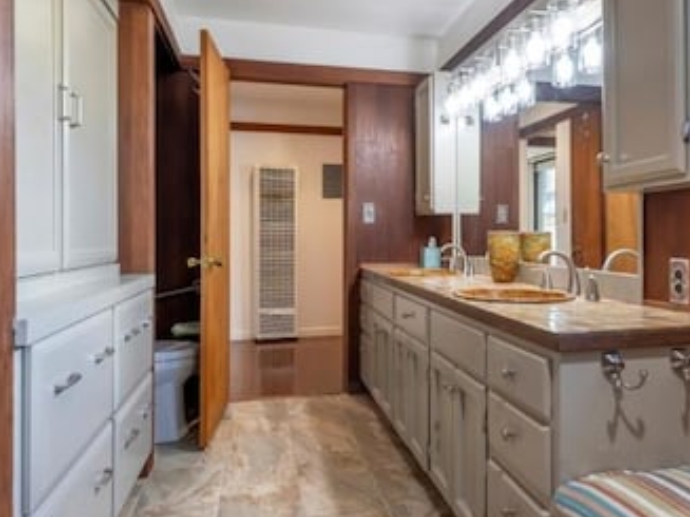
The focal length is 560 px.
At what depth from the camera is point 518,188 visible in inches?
105

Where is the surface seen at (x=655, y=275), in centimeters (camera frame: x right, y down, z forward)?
(100, 5, 168)

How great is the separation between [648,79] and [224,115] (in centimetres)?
230

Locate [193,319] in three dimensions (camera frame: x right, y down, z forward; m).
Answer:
(-0.94, 0.39, 3.82)

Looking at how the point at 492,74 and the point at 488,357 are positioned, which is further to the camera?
the point at 492,74

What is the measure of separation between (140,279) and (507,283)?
1567 millimetres

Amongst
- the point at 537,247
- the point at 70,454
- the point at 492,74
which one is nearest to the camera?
the point at 70,454

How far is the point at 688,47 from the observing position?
1.35 metres

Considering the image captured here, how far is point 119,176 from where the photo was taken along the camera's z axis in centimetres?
266

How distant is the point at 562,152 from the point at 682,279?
35.3 inches

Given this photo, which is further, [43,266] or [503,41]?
[503,41]

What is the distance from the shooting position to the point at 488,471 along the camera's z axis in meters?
1.61

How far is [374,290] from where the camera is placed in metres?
3.28

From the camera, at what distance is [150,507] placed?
2323 millimetres

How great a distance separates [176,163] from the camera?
3651 mm

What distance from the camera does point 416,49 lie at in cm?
369

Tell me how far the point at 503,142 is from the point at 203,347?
5.91 feet

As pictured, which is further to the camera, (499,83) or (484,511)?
(499,83)

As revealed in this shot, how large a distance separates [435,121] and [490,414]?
226cm

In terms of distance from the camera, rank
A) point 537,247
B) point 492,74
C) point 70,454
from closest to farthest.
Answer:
point 70,454
point 537,247
point 492,74

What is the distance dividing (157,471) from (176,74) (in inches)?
90.5

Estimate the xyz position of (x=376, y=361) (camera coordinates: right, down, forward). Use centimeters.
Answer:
(20, 58, 322)

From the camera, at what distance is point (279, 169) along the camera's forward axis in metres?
5.58
